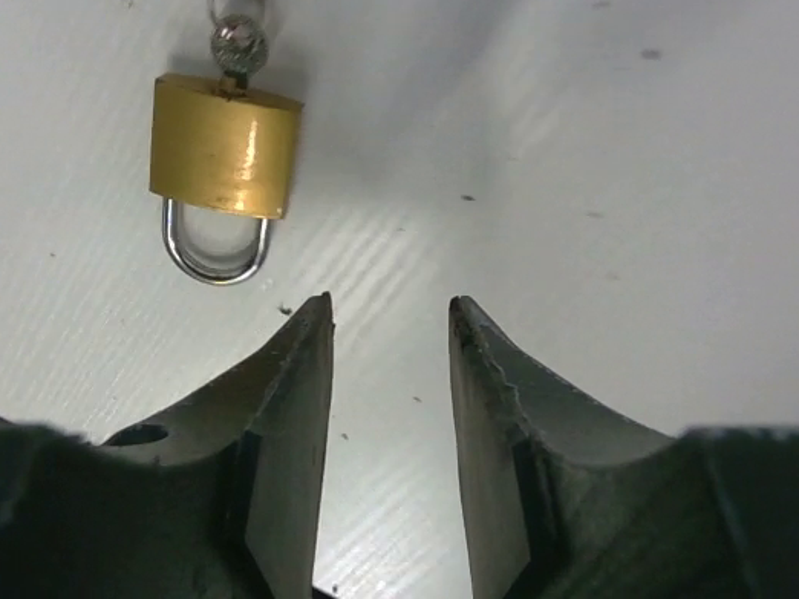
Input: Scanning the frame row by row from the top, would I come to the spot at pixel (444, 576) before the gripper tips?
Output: No.
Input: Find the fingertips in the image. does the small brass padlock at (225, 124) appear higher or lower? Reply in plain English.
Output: In the image, the small brass padlock at (225, 124) appears higher than the fingertips.
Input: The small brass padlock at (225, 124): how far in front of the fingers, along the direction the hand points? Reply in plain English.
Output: Along the tool axis, the small brass padlock at (225, 124) sits beyond the tool tip by 1.6 inches.
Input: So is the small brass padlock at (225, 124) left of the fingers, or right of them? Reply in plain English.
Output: To center on the small brass padlock at (225, 124), the arm must translate left.
